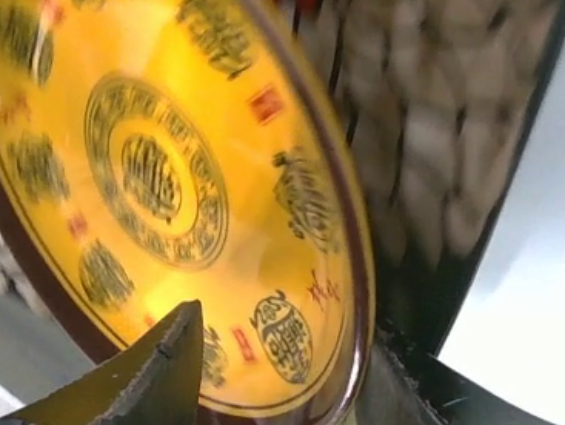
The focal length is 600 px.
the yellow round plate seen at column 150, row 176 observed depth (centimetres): 14.8
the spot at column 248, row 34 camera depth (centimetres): 11.0
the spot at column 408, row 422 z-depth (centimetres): 8.0
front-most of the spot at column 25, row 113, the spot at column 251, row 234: spot at column 251, row 234
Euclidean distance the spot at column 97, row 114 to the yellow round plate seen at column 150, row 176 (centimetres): 2.0
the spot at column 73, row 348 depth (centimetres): 25.6
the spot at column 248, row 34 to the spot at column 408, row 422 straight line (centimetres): 7.2
